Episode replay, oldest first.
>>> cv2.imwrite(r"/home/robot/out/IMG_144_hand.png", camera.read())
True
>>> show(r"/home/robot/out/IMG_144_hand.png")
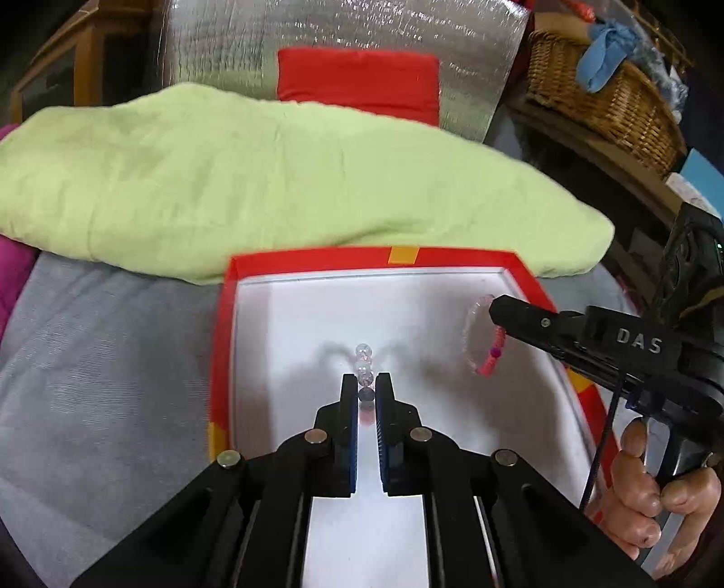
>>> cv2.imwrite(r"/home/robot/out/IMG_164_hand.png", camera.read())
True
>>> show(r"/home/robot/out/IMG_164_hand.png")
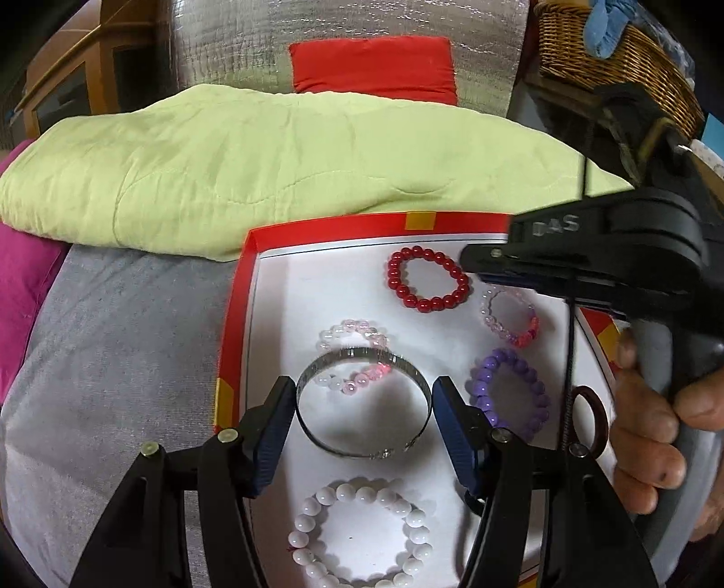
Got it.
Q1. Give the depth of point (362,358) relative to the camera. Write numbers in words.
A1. sixteen centimetres

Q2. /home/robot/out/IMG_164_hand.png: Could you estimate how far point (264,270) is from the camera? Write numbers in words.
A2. twenty centimetres

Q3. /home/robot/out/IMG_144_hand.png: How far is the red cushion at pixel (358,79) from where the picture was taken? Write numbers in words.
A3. forty-nine centimetres

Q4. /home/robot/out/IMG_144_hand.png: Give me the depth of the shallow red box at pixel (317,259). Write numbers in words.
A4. twenty-one centimetres

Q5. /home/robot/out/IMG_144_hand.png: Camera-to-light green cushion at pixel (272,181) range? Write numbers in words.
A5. twenty centimetres

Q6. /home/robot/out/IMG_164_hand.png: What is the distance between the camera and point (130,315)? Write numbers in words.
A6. eighteen centimetres

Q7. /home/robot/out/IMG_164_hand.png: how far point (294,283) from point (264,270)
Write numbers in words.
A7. three centimetres

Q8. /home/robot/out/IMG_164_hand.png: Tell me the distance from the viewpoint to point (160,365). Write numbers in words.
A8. fifteen centimetres

